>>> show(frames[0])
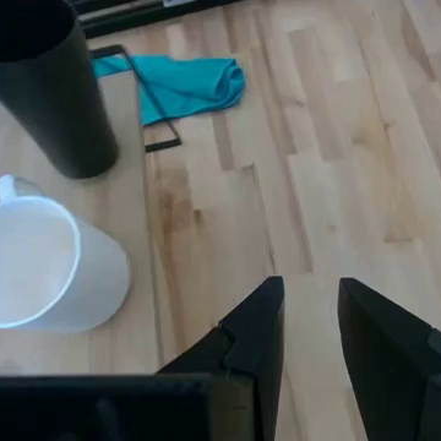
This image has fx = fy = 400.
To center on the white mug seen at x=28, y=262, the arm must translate left.
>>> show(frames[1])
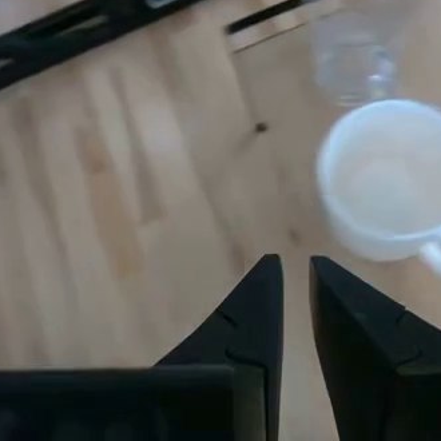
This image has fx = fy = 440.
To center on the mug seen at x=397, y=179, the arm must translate right.
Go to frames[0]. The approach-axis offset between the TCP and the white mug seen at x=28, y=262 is 16.5 cm.
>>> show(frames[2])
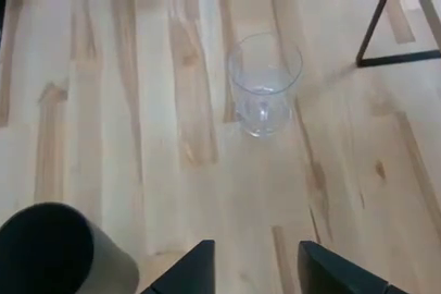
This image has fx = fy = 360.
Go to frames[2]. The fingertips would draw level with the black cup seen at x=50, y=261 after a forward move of 16.0 cm.
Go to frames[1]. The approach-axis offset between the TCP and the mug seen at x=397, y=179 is 17.6 cm.
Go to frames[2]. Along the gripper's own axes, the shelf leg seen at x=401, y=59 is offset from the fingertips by 19.7 cm to the right, 6.1 cm up and 36.9 cm forward.
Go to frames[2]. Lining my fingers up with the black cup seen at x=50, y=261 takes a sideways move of 16.3 cm to the left.
